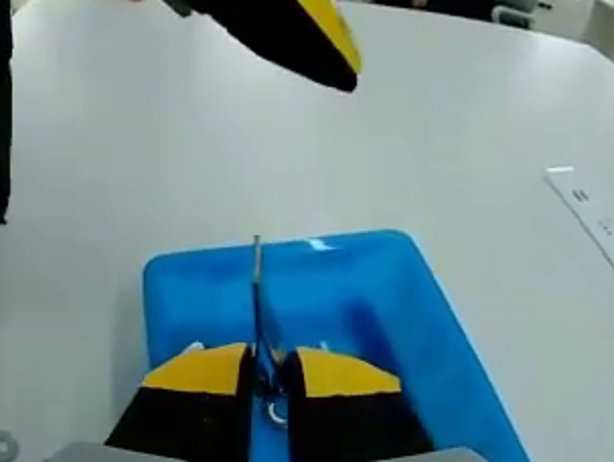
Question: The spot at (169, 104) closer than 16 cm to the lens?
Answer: no

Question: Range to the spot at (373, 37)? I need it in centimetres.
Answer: 52.7

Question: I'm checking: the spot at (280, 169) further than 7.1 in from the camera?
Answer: yes

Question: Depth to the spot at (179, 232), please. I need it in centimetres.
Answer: 24.7

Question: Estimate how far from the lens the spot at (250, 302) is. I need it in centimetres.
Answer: 19.9

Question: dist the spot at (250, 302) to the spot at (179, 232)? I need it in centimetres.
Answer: 7.6

